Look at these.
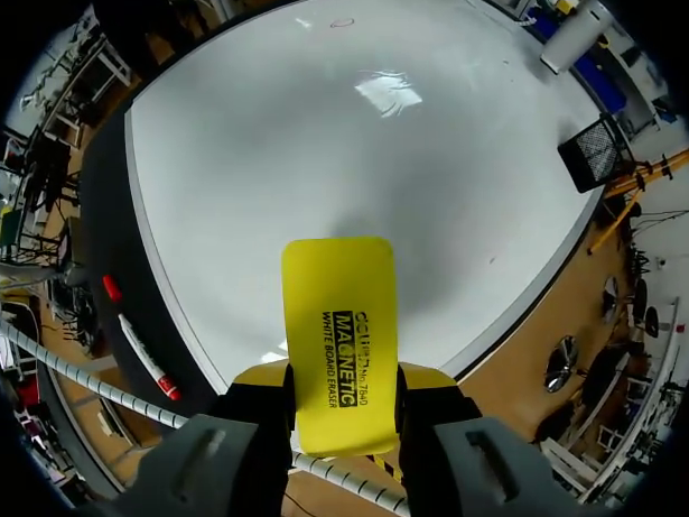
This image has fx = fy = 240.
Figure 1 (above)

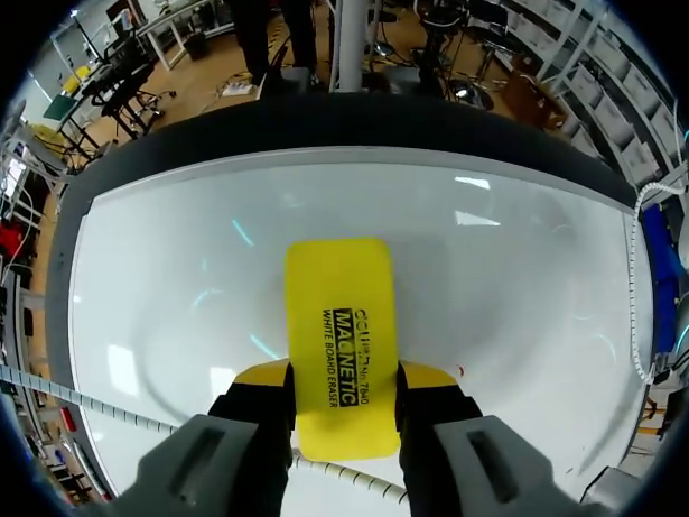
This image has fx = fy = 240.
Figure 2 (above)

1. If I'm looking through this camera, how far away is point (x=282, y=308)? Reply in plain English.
I'd estimate 12.8 centimeters.
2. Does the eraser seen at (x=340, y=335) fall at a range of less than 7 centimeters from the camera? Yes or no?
no
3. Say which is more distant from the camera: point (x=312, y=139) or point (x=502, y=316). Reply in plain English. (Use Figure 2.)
Point (x=312, y=139) is further.
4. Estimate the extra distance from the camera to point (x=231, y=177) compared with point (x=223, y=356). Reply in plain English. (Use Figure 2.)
3.0 centimeters behind.
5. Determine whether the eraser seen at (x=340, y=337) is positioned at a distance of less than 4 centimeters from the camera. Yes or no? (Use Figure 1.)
no
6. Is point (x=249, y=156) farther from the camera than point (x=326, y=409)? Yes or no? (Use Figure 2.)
yes
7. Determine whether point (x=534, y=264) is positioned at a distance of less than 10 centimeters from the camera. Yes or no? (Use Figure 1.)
no
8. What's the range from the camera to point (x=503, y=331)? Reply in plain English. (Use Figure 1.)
That's 17.7 centimeters.
